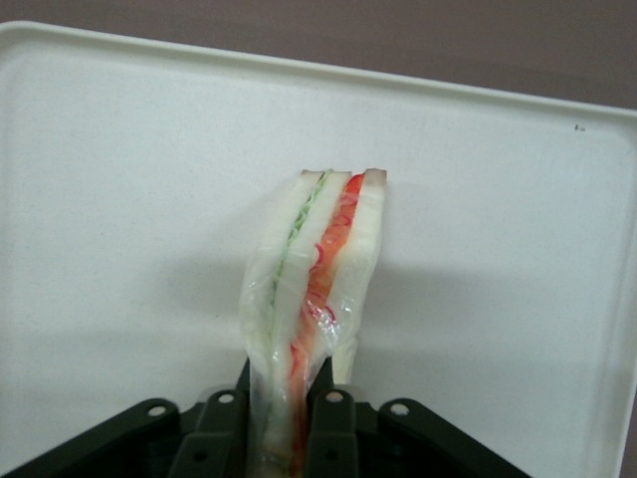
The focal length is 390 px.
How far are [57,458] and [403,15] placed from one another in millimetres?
236

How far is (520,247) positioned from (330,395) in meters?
0.162

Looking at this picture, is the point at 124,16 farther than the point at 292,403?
Yes

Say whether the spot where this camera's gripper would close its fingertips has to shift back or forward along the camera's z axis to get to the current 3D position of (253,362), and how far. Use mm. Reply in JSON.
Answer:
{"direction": "back", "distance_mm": 33}

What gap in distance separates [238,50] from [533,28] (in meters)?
0.164

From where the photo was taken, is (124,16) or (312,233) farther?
(124,16)

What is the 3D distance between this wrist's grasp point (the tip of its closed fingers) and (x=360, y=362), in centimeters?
7.1

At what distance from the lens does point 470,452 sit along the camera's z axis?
0.092 meters

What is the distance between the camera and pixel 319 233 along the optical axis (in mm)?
153

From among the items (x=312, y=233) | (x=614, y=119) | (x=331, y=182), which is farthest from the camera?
(x=614, y=119)

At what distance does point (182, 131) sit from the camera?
0.668 ft

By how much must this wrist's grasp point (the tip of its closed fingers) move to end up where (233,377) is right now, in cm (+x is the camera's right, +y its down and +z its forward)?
(-3.8, 2.3, 5.5)

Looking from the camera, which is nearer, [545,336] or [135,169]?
[135,169]

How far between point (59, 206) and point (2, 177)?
0.030 metres

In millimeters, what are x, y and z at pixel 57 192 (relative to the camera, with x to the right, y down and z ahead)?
(-138, -27, 201)

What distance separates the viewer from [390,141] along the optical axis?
213 millimetres

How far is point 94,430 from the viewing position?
0.102 m

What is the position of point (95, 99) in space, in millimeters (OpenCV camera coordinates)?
(-117, -75, 198)

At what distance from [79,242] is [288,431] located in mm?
158

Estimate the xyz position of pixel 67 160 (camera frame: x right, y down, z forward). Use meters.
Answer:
(-0.133, -0.043, 0.200)

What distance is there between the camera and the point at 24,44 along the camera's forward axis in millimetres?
193

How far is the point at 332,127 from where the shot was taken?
21.0cm

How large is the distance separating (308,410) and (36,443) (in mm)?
187

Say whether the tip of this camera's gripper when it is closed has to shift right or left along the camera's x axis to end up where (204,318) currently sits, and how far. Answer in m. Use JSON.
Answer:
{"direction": "left", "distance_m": 0.053}

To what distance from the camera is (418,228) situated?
21.9 cm

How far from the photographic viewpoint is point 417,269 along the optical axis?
0.221 meters

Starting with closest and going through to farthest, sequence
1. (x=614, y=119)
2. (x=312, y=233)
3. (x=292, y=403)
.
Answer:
1. (x=292, y=403)
2. (x=312, y=233)
3. (x=614, y=119)
